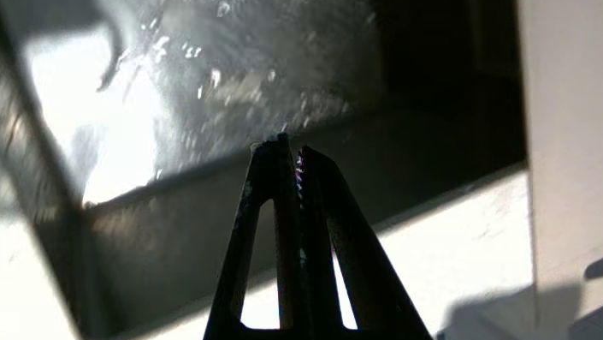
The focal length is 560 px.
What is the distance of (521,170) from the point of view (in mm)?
427

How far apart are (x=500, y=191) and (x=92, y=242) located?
327 millimetres

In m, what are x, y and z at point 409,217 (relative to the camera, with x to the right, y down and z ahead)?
(0.072, 0.033, 0.392)

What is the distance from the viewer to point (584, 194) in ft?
1.50

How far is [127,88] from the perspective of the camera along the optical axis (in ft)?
1.62

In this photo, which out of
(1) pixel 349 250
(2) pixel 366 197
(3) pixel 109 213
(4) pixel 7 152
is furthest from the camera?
(3) pixel 109 213

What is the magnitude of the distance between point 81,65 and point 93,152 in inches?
3.12

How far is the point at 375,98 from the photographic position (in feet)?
2.03

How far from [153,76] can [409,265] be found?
11.15 inches

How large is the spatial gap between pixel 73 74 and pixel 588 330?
615 mm

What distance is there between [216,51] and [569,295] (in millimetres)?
375

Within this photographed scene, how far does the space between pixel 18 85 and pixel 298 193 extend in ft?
1.39

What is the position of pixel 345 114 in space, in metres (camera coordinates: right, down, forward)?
(0.045, -0.060, 0.607)

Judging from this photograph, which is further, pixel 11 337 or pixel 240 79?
pixel 240 79

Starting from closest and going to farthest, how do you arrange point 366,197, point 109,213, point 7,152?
point 7,152, point 366,197, point 109,213

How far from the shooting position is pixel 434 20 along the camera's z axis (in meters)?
0.63

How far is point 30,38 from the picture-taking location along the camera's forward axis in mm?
447

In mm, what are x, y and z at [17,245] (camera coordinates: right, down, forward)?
(-154, 41, 283)

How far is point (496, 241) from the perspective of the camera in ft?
1.41

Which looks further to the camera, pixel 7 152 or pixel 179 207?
pixel 179 207

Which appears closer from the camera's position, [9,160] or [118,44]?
[9,160]

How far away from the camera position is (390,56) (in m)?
0.62

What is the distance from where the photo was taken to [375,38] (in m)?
0.60
